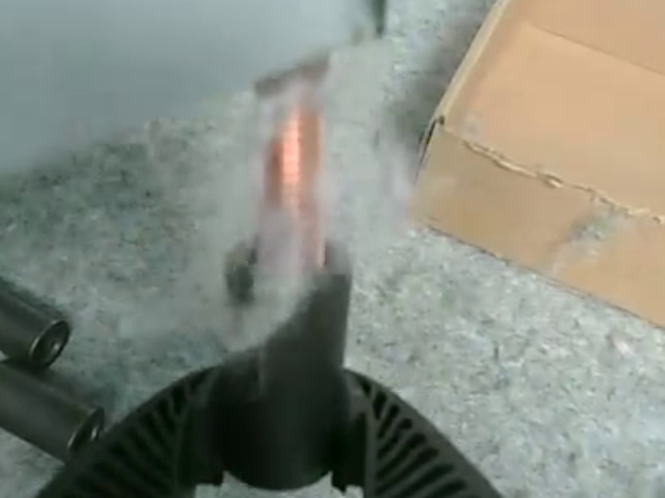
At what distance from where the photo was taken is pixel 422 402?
23.7 centimetres

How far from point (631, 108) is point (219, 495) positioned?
250 millimetres

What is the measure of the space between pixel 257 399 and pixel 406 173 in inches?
7.93

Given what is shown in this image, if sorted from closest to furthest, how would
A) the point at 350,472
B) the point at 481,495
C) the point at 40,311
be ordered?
1. the point at 481,495
2. the point at 350,472
3. the point at 40,311

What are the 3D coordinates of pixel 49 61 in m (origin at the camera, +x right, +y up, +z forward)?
(-0.019, 0.013, 0.050)

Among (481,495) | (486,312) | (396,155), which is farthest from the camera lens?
(396,155)

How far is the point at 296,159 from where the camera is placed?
9.5cm

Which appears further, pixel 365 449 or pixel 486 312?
pixel 486 312

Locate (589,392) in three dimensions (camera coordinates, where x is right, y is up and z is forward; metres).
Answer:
(0.085, -0.048, 0.248)

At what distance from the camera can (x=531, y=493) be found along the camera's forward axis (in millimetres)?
224

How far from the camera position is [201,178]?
0.926ft

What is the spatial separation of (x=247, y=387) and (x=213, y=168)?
0.188m

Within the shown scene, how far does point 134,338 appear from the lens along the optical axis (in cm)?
23.8

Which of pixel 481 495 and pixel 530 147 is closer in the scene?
pixel 481 495

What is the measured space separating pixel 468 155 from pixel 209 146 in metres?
0.106

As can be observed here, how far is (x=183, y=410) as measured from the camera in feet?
0.361

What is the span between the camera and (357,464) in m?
0.112

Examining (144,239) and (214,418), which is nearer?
(214,418)

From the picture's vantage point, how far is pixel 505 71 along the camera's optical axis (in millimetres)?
343

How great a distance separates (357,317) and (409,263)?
0.032 m

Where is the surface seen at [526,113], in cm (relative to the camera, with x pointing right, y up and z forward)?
(8.6, 6.0, 32.8)

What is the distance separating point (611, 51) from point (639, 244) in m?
0.155

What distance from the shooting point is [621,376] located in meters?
0.253
